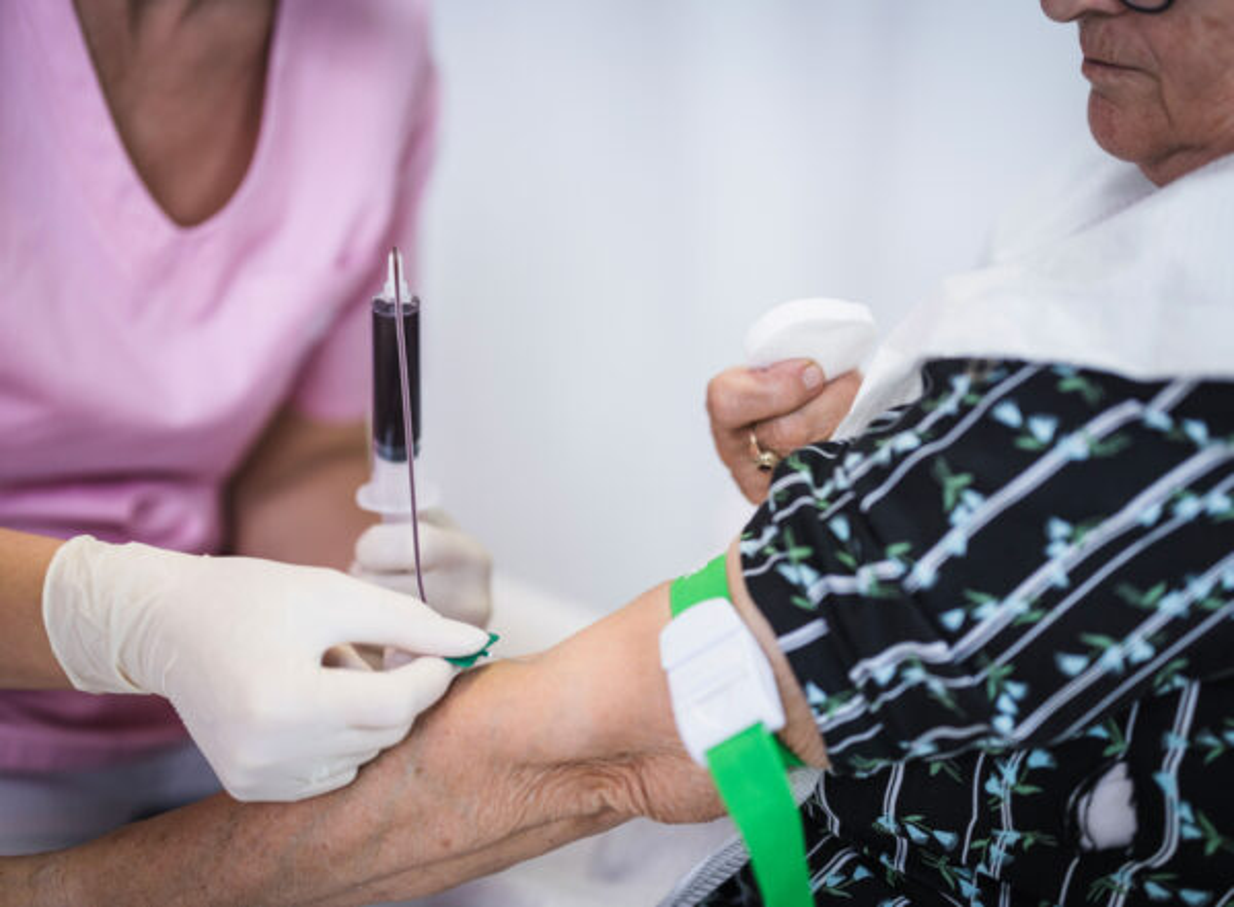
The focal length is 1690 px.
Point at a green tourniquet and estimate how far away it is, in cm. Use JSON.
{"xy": [706, 591], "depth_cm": 58.7}
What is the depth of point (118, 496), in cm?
74.0
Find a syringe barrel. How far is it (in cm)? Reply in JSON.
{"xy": [389, 379], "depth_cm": 66.3}
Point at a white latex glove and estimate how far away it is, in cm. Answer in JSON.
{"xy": [249, 659], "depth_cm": 60.4}
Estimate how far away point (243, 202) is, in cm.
76.1
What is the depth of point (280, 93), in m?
0.78
